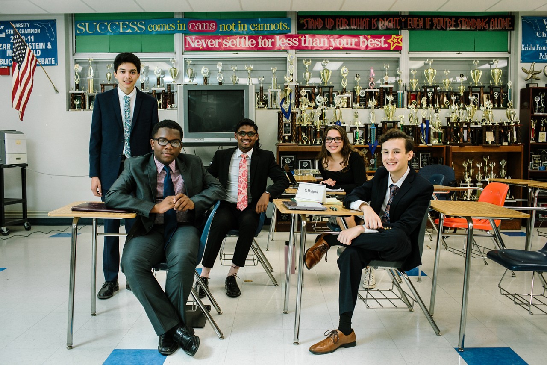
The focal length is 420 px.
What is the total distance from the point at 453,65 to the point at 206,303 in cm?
527

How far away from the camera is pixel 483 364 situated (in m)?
2.07

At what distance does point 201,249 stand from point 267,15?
15.2ft

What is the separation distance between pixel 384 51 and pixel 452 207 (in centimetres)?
421

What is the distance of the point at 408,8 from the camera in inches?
222

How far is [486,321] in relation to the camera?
104 inches

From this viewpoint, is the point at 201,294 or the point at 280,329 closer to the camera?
the point at 280,329

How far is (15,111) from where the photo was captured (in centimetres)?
596

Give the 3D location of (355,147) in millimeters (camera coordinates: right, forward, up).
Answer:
(1127, 5793, 483)

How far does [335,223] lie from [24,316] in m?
2.28

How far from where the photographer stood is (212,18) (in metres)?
6.06

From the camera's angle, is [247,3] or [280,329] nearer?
[280,329]

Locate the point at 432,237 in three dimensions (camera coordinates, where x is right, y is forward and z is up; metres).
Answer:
(1.99, 5.28, -0.69)

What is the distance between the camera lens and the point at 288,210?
2357 mm

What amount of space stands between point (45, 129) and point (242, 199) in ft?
13.6

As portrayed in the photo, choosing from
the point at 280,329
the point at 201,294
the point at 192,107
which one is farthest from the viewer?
the point at 192,107

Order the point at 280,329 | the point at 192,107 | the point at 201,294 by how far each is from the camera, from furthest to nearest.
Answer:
the point at 192,107
the point at 201,294
the point at 280,329

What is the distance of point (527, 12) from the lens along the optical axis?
237 inches

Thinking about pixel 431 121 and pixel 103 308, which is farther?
pixel 431 121

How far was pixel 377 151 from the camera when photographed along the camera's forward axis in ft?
19.6

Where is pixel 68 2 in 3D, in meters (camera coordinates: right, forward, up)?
(-2.57, 5.30, 2.25)

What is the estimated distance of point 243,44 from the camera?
6.08 meters

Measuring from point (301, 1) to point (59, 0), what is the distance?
2990mm
